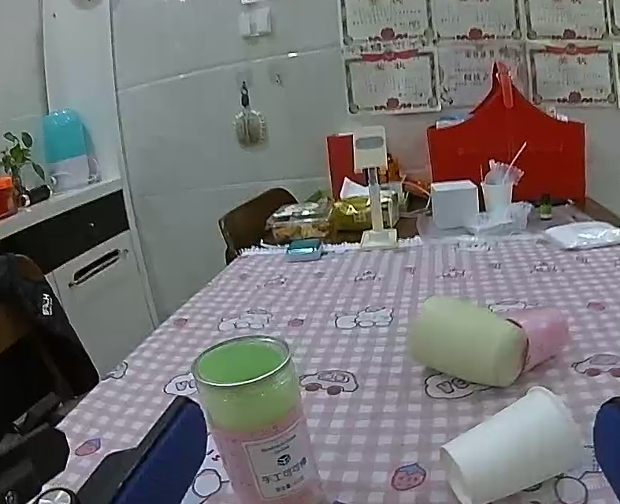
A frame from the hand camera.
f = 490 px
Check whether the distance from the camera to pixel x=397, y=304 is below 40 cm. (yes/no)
No
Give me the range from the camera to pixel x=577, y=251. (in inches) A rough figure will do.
About 30 in
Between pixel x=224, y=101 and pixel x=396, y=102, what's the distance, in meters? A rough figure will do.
About 0.55 m
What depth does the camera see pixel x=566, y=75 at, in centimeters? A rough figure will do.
About 121 cm
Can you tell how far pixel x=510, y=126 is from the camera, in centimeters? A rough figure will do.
About 111 cm
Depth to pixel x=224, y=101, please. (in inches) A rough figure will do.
About 59 in
